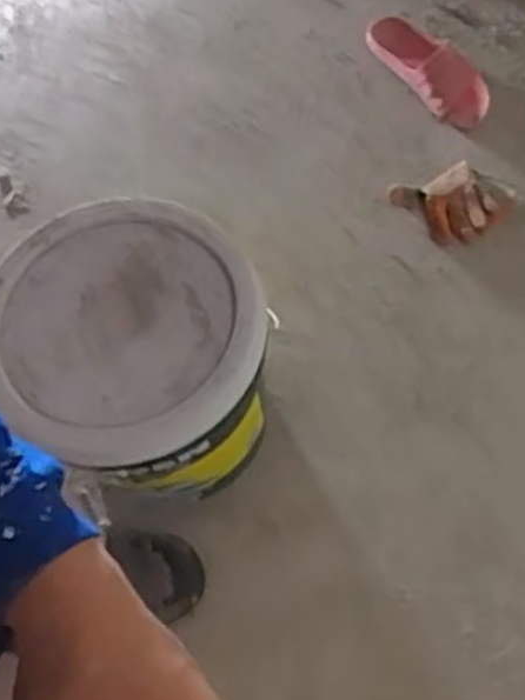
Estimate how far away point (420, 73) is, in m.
1.421
